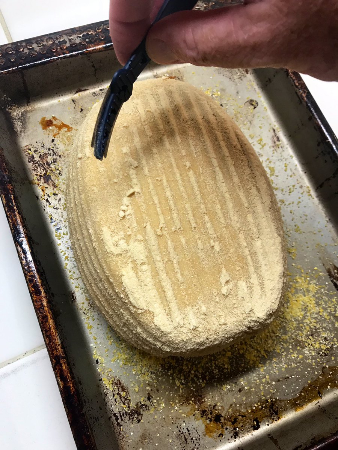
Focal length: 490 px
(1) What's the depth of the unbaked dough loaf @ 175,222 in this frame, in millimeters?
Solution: approx. 394 mm
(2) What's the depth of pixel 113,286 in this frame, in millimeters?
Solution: approx. 389 mm
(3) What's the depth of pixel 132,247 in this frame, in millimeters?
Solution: approx. 386 mm
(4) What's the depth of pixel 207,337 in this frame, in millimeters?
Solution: approx. 380 mm
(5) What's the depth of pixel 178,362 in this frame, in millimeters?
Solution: approx. 439 mm
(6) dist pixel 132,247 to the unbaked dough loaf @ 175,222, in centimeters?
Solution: approx. 3.9 cm
